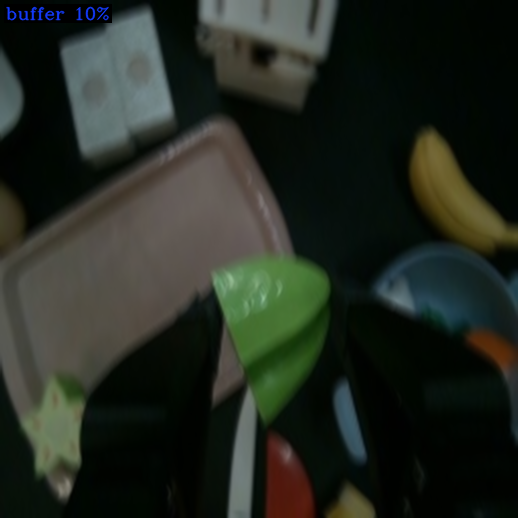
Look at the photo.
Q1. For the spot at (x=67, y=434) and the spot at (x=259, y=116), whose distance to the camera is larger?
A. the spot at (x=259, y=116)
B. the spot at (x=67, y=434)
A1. A

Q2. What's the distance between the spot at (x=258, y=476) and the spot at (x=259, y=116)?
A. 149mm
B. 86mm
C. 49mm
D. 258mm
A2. D

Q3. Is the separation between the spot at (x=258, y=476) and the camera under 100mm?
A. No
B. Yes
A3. A

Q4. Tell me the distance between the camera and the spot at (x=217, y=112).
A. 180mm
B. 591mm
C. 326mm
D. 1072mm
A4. C

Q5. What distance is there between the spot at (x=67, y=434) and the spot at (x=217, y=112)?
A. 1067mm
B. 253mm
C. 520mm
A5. B

